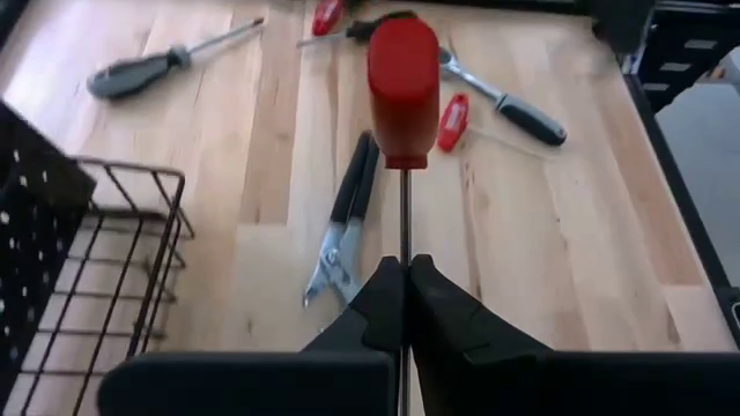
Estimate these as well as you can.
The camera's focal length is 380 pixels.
How distant is the red-handled screwdriver at (x=404, y=86) from the surface at (x=367, y=165)? Measure in mm. Roughly is fine. Format: JSON
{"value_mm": 293}
How far would I have to move to get from the surface at (x=198, y=76) to the surface at (x=459, y=102) in a straight line? Measure in mm. Roughly is fine. Format: JSON
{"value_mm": 286}
what depth is the surface at (x=459, y=102) at
Measure in mm. Roughly is fine. Format: JSON
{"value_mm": 407}
Check: the red-handled screwdriver at (x=404, y=86) nearer than 120 mm to camera? Format: JSON
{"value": true}
closest to cam between the surface at (x=281, y=108) and the surface at (x=637, y=47)? Format: JSON
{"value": "surface at (x=281, y=108)"}
How do the surface at (x=367, y=165) and the surface at (x=705, y=61) compare, which is closer to the camera? Format: JSON
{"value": "surface at (x=367, y=165)"}
Between the surface at (x=198, y=76) and the surface at (x=554, y=341), which is at greater depth? Format: JSON
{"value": "surface at (x=198, y=76)"}
